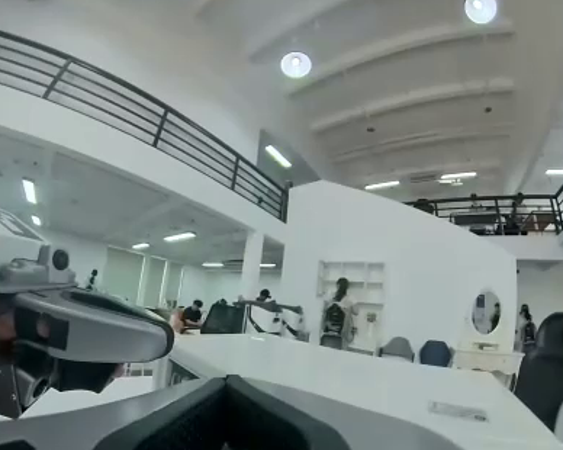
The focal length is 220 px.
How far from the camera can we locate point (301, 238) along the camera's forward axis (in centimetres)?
387.6

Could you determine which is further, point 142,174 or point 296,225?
point 296,225

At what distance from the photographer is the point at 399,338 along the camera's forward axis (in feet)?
8.869

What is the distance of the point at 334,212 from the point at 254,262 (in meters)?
1.565

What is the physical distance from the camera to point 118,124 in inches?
86.13

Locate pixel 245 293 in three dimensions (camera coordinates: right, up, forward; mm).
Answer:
(-552, -1111, 3400)

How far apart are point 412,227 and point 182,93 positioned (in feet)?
13.033

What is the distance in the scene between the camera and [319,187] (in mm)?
4123

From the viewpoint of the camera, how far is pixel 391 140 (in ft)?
18.361

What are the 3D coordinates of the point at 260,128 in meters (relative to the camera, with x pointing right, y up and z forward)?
(-0.364, 1.961, 4.413)

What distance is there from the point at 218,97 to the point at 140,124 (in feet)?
5.607

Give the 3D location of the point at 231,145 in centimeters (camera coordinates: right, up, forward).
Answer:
(-81.2, 138.6, 371.6)

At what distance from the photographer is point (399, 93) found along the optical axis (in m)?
4.556

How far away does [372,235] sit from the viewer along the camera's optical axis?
11.110 ft

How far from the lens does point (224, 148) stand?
3.552 meters

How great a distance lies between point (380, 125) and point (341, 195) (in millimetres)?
2825

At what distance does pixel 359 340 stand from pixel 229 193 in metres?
2.850

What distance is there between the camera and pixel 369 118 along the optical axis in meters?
5.213

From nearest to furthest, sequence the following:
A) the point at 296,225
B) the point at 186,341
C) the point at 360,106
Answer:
1. the point at 186,341
2. the point at 296,225
3. the point at 360,106

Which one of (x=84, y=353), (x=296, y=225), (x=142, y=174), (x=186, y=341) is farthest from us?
(x=296, y=225)

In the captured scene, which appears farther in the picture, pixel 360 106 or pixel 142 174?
pixel 360 106

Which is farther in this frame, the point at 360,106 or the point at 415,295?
the point at 360,106

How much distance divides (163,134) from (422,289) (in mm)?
4122
